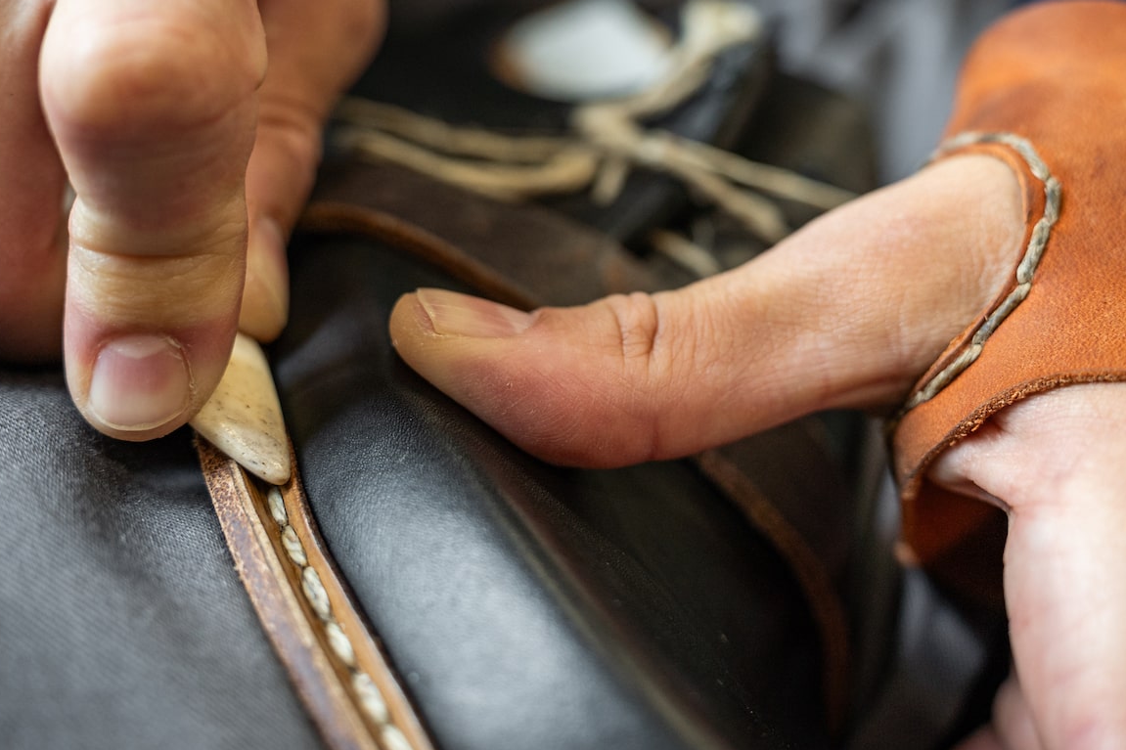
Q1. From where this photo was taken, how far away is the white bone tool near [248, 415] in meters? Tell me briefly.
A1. Roughly 0.245 metres.

